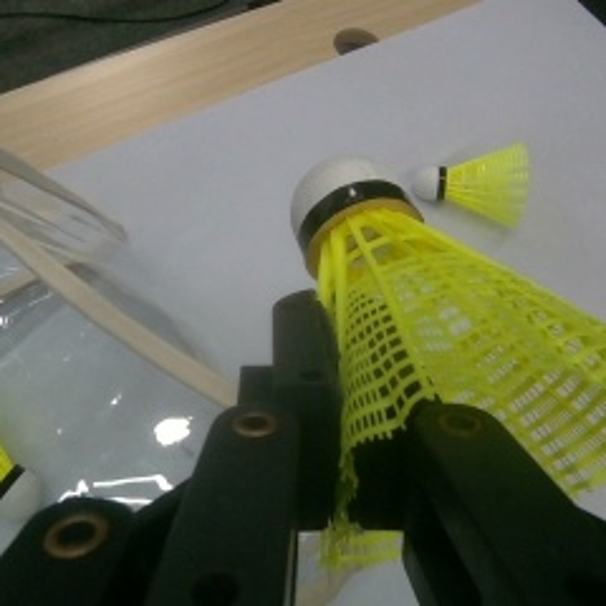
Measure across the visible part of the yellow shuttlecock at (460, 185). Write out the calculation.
Physical size ≈ 8.2 cm
Edges: (412, 185), (526, 185)
Size in pixels = 526 - 412 = 114 px
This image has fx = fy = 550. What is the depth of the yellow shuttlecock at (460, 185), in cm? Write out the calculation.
Depth = focal length × physical size / size in pixels = 550 × 8.2 / 114 = 39.6 cm
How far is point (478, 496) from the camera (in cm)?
5.9
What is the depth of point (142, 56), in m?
0.486
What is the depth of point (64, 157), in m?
0.429
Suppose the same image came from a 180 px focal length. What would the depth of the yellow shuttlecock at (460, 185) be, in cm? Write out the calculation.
Depth = focal length × physical size / size in pixels = 180 × 8.2 / 114 = 12.9 cm
